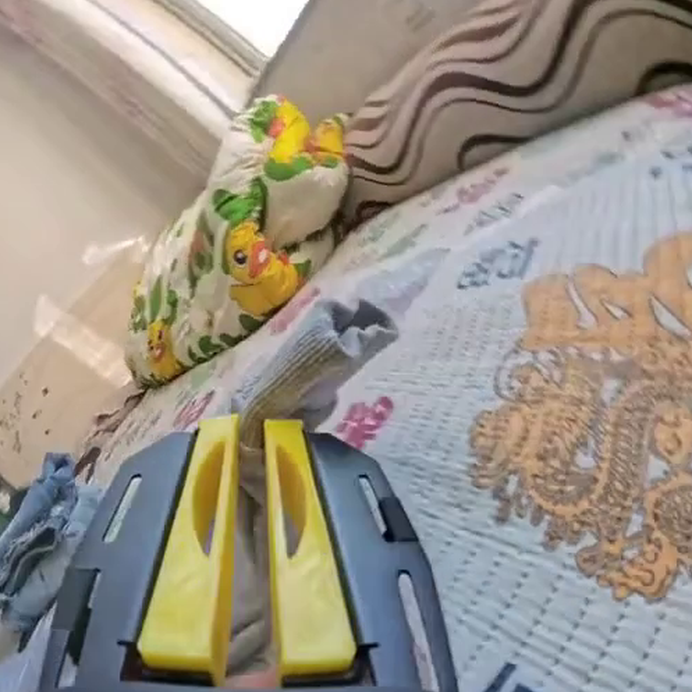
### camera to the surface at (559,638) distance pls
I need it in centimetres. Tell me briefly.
About 11.6 centimeters from the camera.

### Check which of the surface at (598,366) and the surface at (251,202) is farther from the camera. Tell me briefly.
The surface at (251,202) is farther.

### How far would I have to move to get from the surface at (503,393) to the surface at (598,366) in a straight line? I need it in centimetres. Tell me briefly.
I'd say 6.1 centimeters.

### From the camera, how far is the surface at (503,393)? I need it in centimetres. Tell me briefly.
The depth is 24.2 centimeters.

